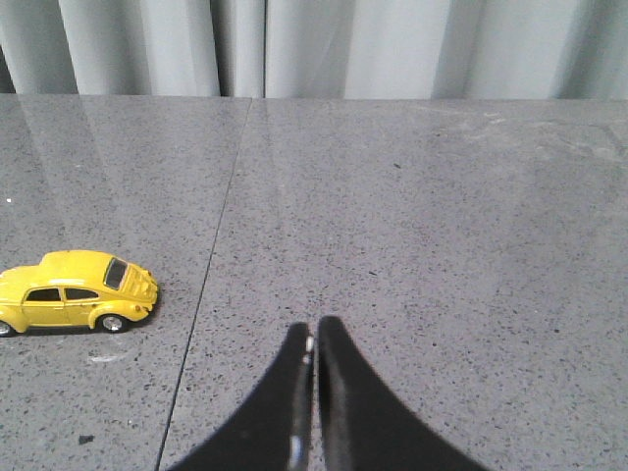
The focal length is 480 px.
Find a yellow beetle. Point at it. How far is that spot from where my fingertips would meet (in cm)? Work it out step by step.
Where the fingertips would meet: at (323, 356), depth ~ 11.7 cm
Yellow beetle: at (90, 288), depth ~ 29.7 cm
Ahead = object depth - fingertip depth = 29.7 - 11.7 = 18.0 cm
Right of the fingertips ~ -13.7 cm
Down from the fingertips ~ 0.8 cm
Total distance = sqrt(ahead**2 + right**2 + down**2) = sqrt(18.0**2 + (-13.7)**2 + 0.8**2) = 22.6 cm
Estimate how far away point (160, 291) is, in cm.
34.4
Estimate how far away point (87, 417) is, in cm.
26.3
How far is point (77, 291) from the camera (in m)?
0.296
